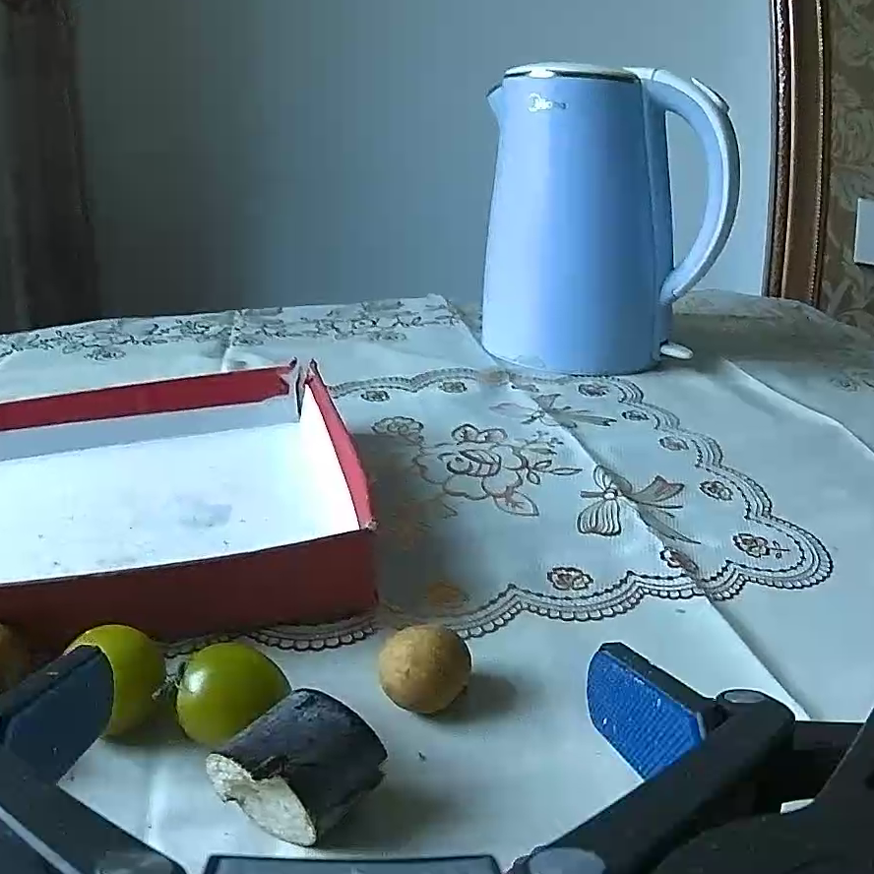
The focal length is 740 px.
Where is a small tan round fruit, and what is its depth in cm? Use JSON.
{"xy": [425, 668], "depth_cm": 21.7}
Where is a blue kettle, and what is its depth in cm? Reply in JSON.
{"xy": [594, 215], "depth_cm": 47.8}
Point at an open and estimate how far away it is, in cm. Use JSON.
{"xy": [47, 502], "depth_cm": 34.8}
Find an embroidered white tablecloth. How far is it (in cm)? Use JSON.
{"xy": [803, 489], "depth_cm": 34.4}
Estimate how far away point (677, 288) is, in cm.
49.0
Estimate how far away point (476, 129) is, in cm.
110.2
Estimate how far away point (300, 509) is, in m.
0.339
